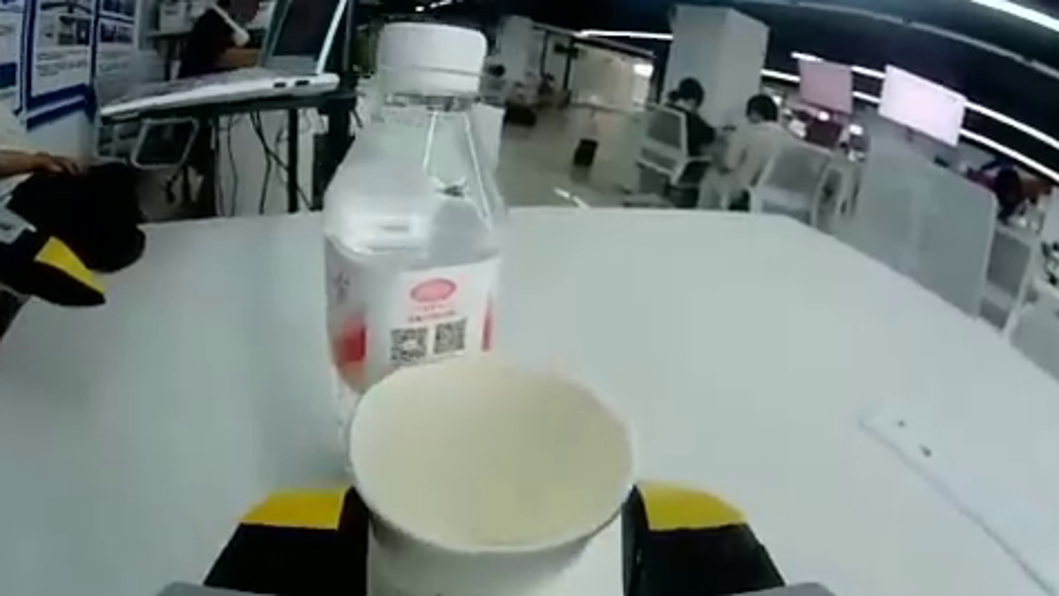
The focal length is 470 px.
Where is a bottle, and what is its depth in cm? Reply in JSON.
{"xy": [414, 213], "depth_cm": 13.7}
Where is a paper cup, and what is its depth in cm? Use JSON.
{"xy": [494, 465], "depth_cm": 11.4}
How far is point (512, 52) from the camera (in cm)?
503.5
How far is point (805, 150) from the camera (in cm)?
219.5
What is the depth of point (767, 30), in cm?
394.4
